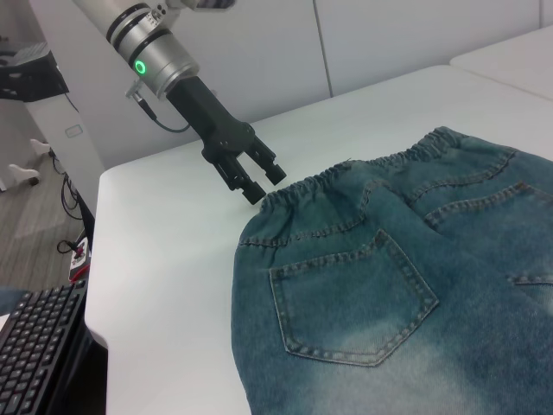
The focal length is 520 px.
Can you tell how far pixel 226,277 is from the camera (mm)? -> 489
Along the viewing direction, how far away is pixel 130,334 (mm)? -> 451
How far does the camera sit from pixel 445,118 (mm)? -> 688
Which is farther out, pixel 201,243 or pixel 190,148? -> pixel 190,148
